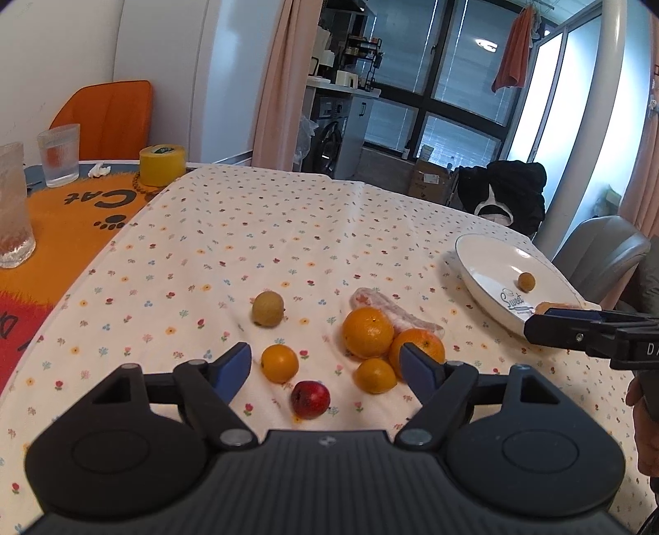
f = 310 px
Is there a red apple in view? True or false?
true
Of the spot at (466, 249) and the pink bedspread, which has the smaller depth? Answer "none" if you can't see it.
none
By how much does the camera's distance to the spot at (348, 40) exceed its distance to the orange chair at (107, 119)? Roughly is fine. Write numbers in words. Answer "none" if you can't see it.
one hundred forty-six centimetres
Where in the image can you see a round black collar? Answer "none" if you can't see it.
none
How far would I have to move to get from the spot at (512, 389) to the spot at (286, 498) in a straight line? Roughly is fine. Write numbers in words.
seven centimetres
